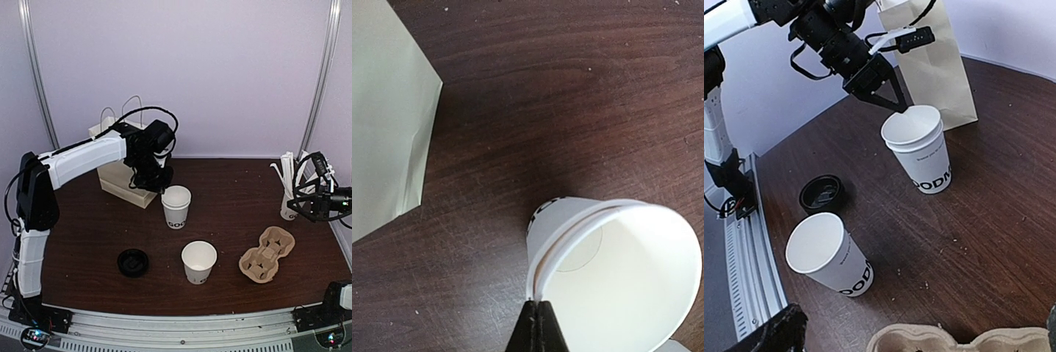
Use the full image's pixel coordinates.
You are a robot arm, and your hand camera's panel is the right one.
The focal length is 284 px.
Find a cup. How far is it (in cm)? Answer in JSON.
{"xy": [924, 163], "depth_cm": 41.3}
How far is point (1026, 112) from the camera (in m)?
0.541
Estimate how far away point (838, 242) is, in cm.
30.8
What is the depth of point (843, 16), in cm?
30.3
